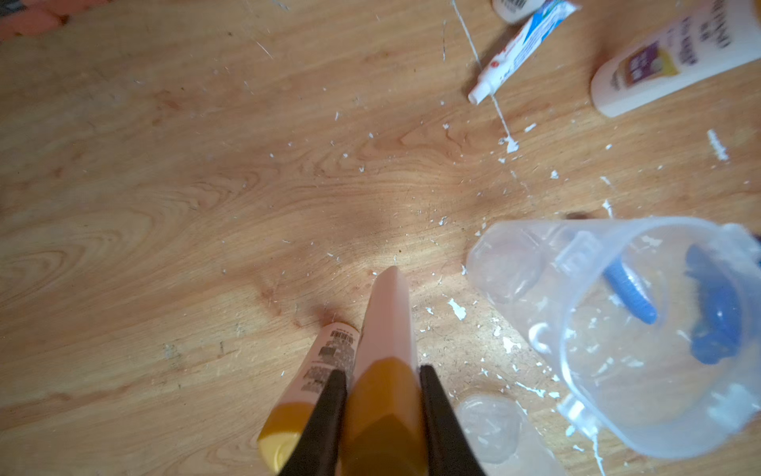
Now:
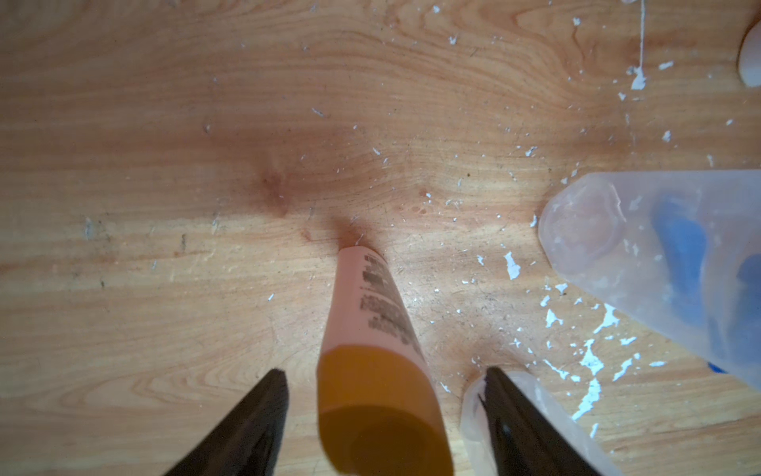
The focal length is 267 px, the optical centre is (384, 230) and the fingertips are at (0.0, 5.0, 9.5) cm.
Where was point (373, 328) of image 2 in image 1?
[304, 390]
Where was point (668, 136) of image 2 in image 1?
[556, 174]
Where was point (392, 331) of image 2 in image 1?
[317, 389]
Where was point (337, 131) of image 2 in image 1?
[301, 249]
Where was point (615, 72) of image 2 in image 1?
[489, 146]
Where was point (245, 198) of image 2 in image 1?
[253, 309]
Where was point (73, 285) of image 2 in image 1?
[163, 390]
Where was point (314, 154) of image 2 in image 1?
[290, 268]
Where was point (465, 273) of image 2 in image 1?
[420, 323]
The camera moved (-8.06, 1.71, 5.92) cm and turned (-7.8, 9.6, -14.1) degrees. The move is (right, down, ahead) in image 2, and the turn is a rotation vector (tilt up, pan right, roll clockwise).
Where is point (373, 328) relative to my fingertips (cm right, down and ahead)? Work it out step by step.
Same point in image 1: (304, 390)
Lens distortion: small
Without the rotation = (304, 390) rotated by (7.8, -9.6, 14.1) degrees = (226, 325)
Disparity in x = 226 − 373 = -147 px
Pixels from centre = 226 − 384 = -158 px
Depth = (focal length × move right − pixels from centre × move ahead) ÷ disparity = (267 × (-8.06) − (-158) × 5.92) ÷ (-147) = (-2152.02 − (-935.36)) ÷ (-147) = -1216.66 ÷ (-147) = 8.3 cm
Right of the camera ≈ -0.4 cm
Down from the camera ≈ 2.8 cm
Offset = (right, down, depth) − fingertips = (-0.4, 2.8, 8.3) − (0.0, 5.0, 9.5) = (-0.4, -2.2, -1.2) cm
Between the fingers? no
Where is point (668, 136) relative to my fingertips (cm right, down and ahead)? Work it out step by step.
Same point in image 1: (556, 174)
Lens distortion: small
Without the rotation = (556, 174) rotated by (7.8, -9.6, 14.1) degrees = (514, 178)
Disparity in x = 514 − 668 = -154 px
Pixels from centre = 514 − 384 = 130 px
Depth = (focal length × move right − pixels from centre × move ahead) ÷ disparity = (267 × (-8.06) − 130 × 5.92) ÷ (-154) = (-2152.02 − 769.6) ÷ (-154) = -2921.62 ÷ (-154) = 19.0 cm
Right of the camera ≈ 20.3 cm
Down from the camera ≈ -6.3 cm
Offset = (right, down, depth) − fingertips = (20.3, -6.3, 19.0) − (0.0, 5.0, 9.5) = (20.3, -11.3, 9.5) cm
Between the fingers? no
